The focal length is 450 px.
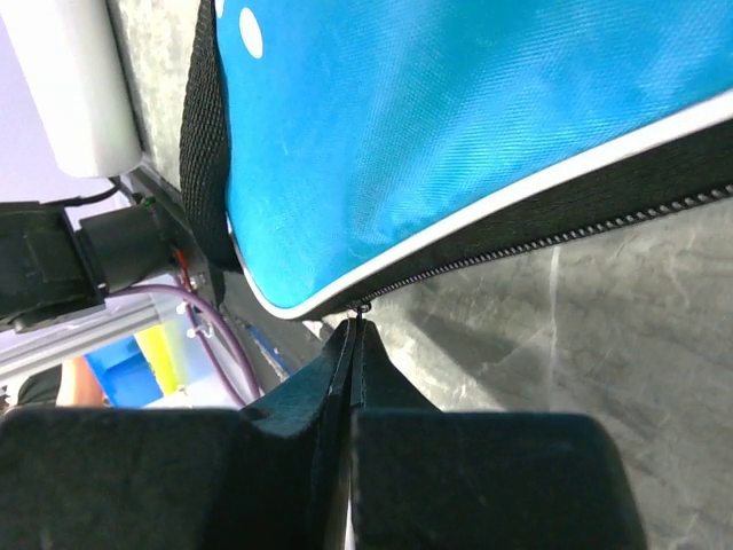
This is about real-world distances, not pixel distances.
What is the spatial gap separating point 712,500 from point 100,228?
14.95 inches

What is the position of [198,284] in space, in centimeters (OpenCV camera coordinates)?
(-14.1, 1.0, 35.9)

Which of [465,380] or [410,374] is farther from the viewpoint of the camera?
[410,374]

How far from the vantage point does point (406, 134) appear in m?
0.095

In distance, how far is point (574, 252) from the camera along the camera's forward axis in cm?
9.8

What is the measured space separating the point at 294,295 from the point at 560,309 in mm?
85

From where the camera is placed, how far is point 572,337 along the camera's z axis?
106 mm

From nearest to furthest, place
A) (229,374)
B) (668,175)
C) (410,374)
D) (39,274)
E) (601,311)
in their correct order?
(668,175), (601,311), (410,374), (39,274), (229,374)

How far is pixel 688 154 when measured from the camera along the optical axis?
0.065 m

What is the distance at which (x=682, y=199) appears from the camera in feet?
0.237

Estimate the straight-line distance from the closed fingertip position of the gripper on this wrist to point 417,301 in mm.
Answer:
21

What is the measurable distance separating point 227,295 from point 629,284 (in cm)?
29.0

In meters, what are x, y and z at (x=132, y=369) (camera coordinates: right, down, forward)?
(-0.452, 0.180, 0.829)

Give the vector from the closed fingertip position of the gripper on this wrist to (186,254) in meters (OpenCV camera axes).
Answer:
(-0.148, -0.033, 0.214)

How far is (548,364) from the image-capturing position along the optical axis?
11.5 centimetres

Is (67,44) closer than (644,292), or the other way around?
(644,292)

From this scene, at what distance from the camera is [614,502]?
2.9 cm

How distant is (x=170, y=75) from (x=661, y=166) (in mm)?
282

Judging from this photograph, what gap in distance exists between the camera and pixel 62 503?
0.030m

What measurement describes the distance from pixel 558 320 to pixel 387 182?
5.2cm

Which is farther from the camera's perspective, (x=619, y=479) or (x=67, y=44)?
(x=67, y=44)

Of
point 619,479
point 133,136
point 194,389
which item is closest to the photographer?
point 619,479

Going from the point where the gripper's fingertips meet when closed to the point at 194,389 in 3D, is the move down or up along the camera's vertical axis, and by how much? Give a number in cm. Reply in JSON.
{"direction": "down", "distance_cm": 15.2}

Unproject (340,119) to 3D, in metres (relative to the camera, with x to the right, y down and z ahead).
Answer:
(-0.008, -0.036, 0.107)

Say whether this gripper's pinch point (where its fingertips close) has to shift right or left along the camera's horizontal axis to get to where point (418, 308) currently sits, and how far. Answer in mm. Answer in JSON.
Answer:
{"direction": "right", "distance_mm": 20}

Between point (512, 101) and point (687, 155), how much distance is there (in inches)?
1.11

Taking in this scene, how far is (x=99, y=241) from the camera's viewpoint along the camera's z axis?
33.4 cm
